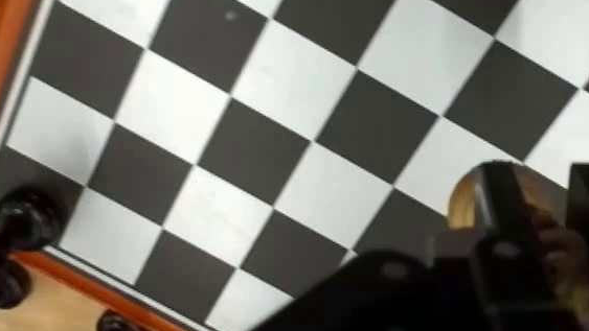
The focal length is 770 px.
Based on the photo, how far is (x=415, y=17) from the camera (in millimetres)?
288

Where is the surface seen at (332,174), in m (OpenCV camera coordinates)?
(0.017, 0.004, 0.330)

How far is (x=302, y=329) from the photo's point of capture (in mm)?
105

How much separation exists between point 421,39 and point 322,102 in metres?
0.05

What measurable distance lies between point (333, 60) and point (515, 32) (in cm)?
7.3

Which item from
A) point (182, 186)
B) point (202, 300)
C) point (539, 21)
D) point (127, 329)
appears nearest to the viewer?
point (539, 21)

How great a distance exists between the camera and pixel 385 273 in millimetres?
116

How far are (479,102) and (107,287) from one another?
20.6cm

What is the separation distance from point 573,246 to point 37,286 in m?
0.34

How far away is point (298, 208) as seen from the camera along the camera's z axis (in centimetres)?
34.2

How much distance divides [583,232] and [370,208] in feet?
0.61

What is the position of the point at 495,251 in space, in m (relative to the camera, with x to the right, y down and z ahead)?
(0.033, 0.014, 0.123)

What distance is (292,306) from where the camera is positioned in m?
0.11

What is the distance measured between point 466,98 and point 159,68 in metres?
0.13

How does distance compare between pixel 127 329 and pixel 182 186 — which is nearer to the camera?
pixel 182 186

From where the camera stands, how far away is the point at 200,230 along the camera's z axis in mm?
361

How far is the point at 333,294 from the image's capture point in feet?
0.37

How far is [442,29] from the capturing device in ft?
0.94

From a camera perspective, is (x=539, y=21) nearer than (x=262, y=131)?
Yes

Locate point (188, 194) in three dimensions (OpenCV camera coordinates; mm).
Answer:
(-46, 13, 353)

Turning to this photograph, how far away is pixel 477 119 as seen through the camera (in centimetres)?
30.0

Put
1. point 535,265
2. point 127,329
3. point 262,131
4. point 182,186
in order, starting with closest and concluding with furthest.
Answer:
point 535,265
point 262,131
point 182,186
point 127,329
